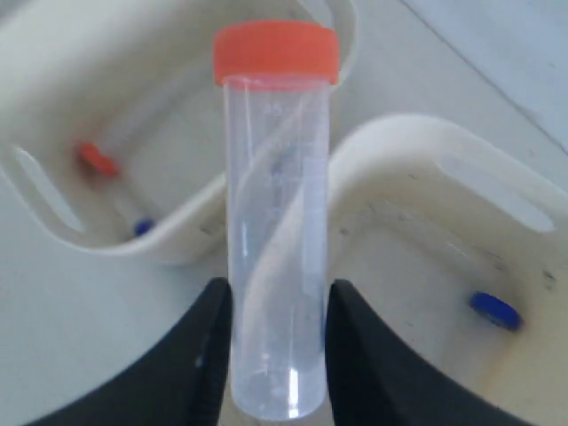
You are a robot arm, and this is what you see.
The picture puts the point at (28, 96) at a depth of 33.1 centimeters.
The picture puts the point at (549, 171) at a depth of 39.1 centimeters.
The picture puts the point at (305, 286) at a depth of 12.2 centimeters.
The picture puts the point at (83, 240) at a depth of 28.6 centimeters.
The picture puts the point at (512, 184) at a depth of 27.2 centimeters.
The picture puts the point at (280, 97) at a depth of 10.8 centimeters.
